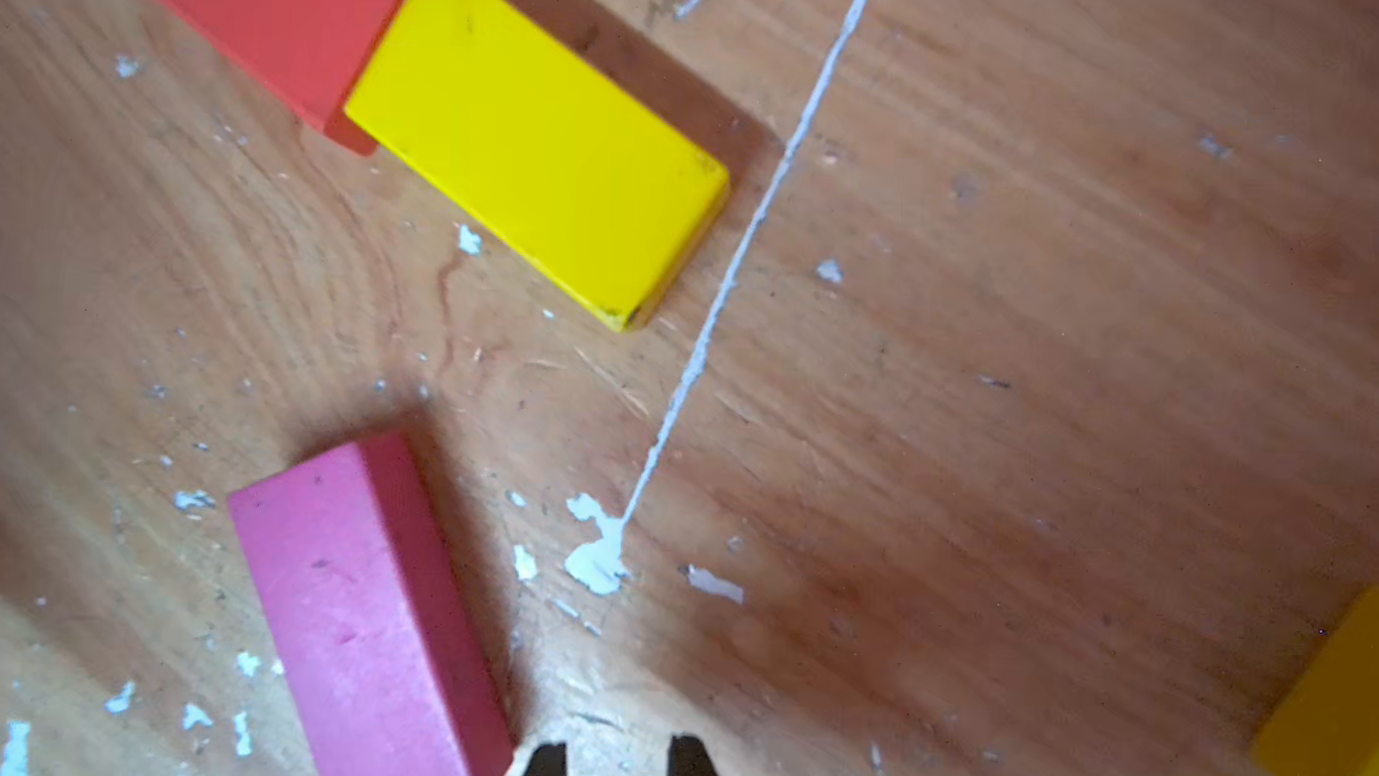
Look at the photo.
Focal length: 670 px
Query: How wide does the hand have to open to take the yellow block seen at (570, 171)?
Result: Probably around 2.8 cm.
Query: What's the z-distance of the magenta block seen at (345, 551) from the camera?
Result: The depth is 11.3 cm.
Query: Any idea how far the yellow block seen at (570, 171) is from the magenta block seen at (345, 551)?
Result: Just about 6.9 cm.
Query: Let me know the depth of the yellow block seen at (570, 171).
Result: I'd say 10.4 cm.
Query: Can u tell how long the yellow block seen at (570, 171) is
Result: My estimate is 6.1 cm.
